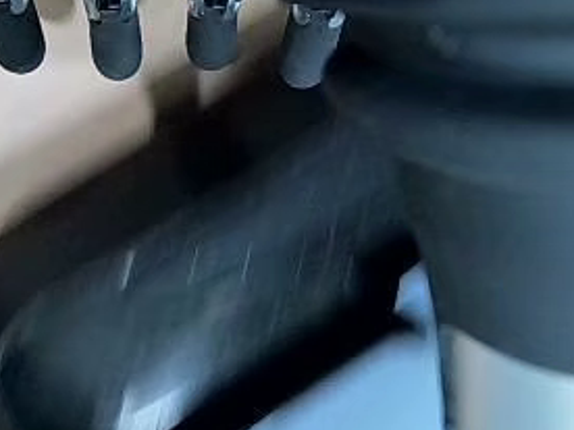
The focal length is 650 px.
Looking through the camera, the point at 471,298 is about eight centimetres away.
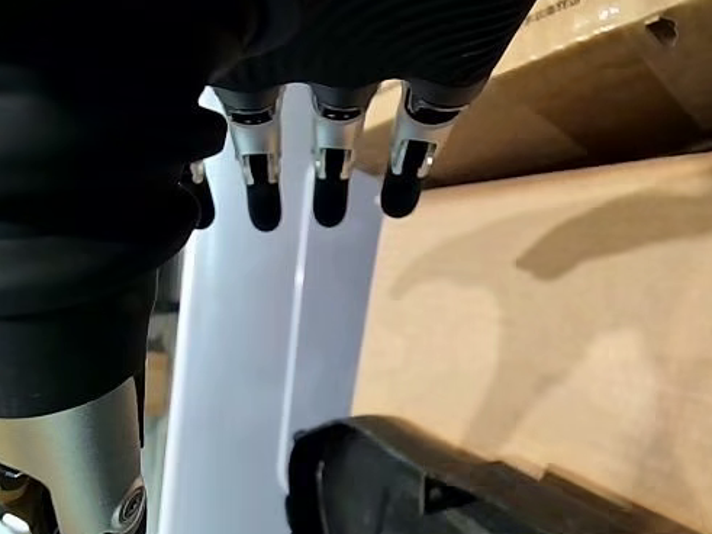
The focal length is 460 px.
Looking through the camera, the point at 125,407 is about seven centimetres away.
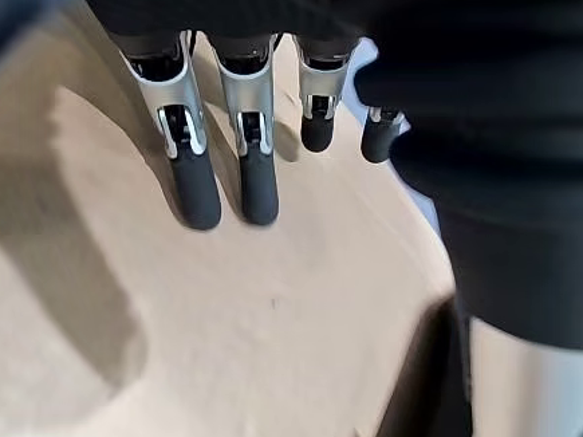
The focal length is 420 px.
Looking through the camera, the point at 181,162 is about thirteen centimetres away.
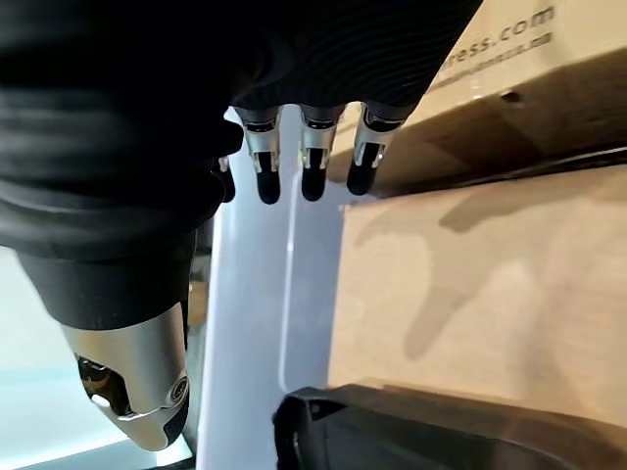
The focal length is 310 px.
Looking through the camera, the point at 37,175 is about four centimetres away.
